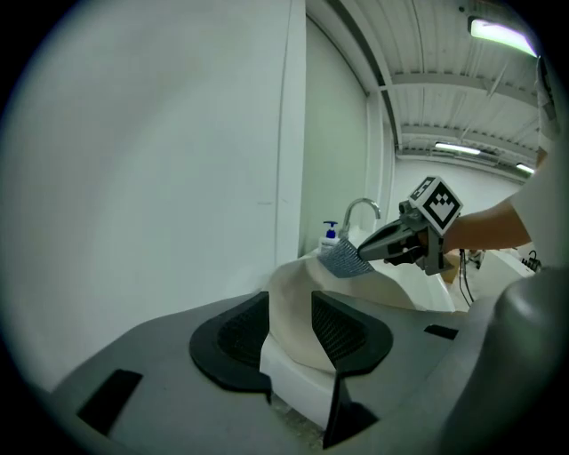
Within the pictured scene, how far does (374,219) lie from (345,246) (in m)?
1.816

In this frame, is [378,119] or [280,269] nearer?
[280,269]

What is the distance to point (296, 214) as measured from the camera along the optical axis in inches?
15.21

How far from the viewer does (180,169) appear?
172mm

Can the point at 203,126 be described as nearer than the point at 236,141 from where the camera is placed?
Yes

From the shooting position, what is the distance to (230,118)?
8.10 inches

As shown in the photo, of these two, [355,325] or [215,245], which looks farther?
[215,245]

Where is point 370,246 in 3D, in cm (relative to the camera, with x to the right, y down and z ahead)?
(15.0, 3.5, 21.7)

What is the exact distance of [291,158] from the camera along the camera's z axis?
0.331 meters

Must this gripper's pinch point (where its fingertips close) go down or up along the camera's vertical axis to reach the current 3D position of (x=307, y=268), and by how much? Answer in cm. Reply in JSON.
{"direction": "down", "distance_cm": 6.6}

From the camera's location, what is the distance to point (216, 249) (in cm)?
24.4

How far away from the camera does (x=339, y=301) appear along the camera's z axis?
0.241ft

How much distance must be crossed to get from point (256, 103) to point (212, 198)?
23.0 cm

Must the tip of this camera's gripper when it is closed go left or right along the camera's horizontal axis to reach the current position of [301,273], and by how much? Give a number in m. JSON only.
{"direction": "right", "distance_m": 0.035}

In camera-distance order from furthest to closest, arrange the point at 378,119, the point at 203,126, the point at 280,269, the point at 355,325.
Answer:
the point at 378,119 → the point at 280,269 → the point at 203,126 → the point at 355,325

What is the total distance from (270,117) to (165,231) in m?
0.319

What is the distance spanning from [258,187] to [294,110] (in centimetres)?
24.7

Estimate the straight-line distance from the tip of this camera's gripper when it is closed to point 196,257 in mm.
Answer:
203

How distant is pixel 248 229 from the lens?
28.9cm

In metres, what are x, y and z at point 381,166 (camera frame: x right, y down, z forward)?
(1.276, -0.811, 1.486)

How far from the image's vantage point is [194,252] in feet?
0.700

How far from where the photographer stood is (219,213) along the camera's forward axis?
236 millimetres

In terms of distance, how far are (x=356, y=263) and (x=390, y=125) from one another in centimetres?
342.5

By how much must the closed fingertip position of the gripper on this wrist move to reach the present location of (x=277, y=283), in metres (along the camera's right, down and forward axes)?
(-0.029, 0.085, 0.202)

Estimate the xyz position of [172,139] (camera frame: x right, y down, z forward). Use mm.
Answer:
(-179, -139, 151)

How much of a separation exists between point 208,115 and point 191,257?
0.256 m

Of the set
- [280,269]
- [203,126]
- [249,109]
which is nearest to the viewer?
[203,126]
